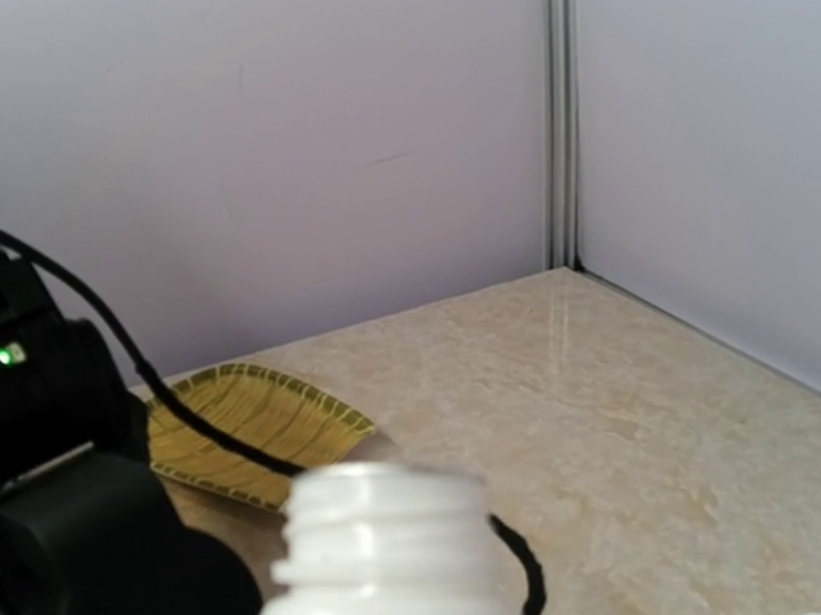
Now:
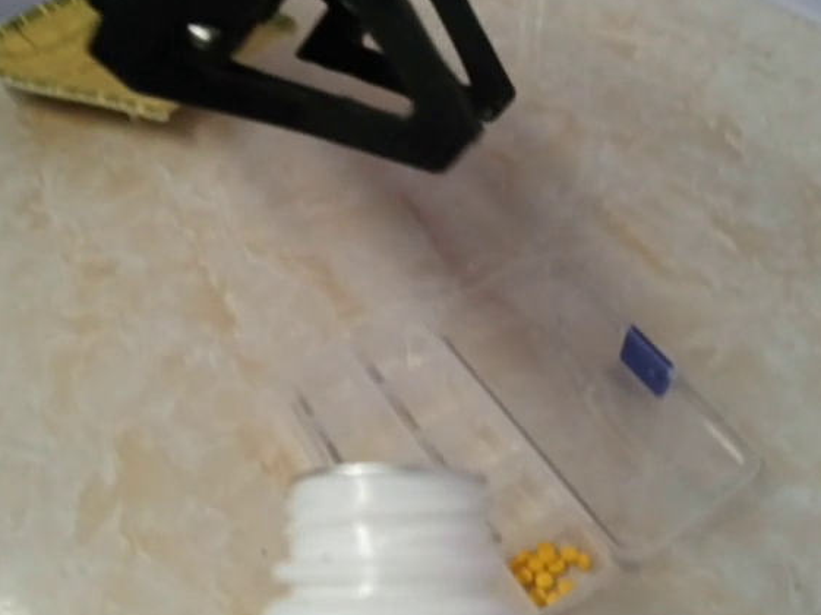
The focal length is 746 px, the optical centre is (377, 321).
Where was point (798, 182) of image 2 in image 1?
[760, 541]
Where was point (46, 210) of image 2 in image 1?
hidden
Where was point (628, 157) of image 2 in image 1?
[628, 533]
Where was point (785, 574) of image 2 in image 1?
out of view
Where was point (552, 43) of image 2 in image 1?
[570, 427]
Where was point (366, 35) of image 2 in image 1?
hidden
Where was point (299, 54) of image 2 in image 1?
hidden
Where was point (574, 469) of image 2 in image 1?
out of view
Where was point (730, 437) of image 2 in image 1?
out of view
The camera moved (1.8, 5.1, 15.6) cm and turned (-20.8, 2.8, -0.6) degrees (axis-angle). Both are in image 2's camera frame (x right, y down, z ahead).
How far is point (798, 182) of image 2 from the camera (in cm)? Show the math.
Match in image 1: (760, 541)
Lens distortion: too large to triangulate
Depth by eye ≈ 37.9 cm
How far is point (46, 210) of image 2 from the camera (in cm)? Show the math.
Match in image 1: hidden, so can't triangulate
Depth by eye ≈ 38.7 cm
